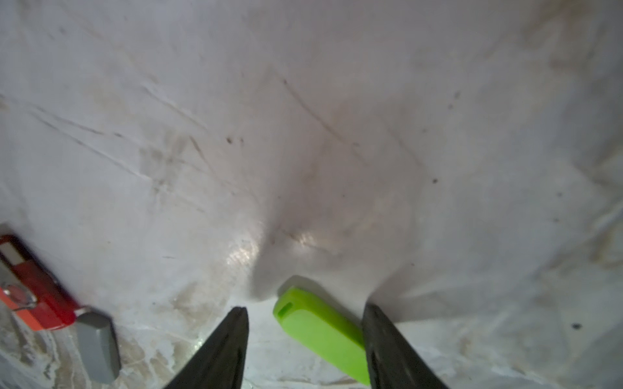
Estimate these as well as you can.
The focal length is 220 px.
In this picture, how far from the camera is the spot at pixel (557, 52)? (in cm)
5.4
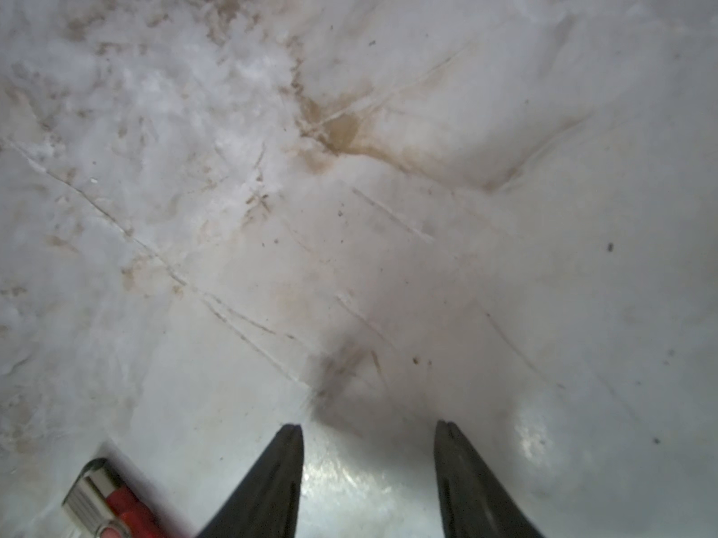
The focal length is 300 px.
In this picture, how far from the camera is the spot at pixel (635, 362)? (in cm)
8.3
